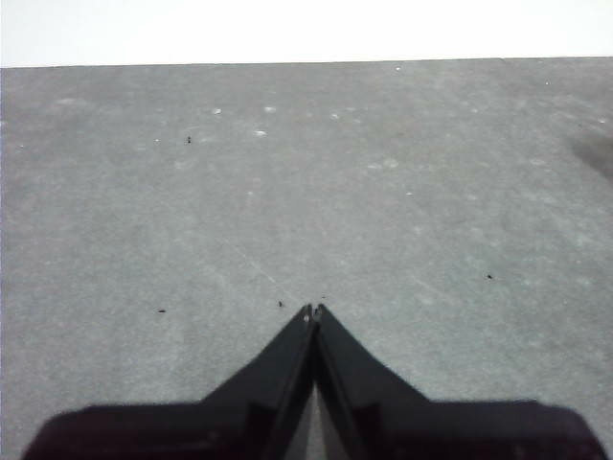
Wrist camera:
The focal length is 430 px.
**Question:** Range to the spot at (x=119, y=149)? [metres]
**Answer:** 0.441

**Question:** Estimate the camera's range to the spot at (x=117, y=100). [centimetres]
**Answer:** 54.9

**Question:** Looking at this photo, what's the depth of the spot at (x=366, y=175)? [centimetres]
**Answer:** 41.6

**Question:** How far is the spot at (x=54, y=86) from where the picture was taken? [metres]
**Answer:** 0.580

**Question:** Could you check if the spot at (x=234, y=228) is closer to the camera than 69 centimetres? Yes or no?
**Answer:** yes

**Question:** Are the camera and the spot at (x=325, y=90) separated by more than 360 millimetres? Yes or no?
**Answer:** yes

